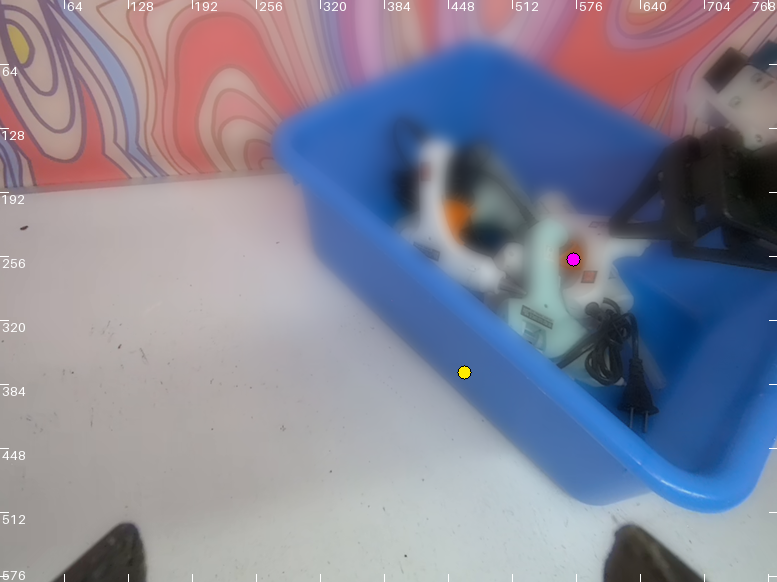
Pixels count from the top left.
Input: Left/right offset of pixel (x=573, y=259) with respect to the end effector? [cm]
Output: 17.8 cm right
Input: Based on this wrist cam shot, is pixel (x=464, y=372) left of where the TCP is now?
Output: Nope
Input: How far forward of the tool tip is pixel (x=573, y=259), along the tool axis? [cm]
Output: Roughly 32.7 cm
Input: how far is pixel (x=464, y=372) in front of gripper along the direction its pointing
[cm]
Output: Roughly 24.1 cm
